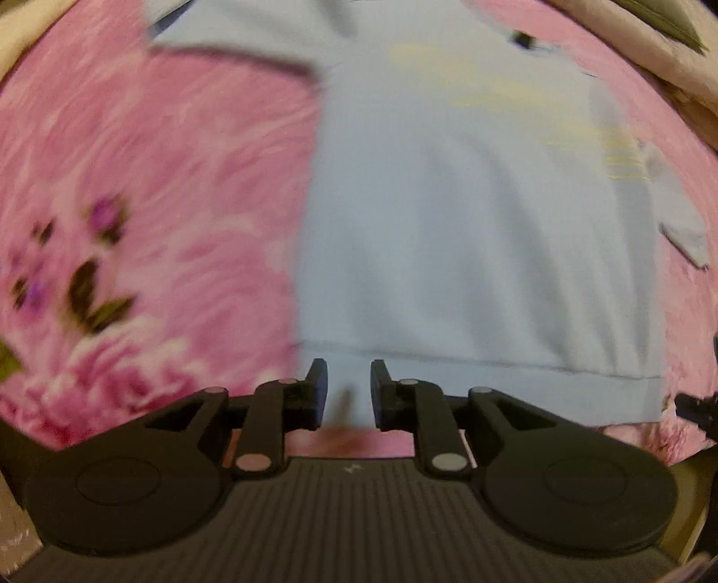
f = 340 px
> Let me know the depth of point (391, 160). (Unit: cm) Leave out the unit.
25.4
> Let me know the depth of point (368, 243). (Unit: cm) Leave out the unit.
23.6
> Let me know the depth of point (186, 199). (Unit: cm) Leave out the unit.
22.6
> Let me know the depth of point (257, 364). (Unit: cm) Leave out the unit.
21.6
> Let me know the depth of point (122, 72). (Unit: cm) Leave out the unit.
23.4
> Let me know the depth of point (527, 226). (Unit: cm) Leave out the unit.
26.8
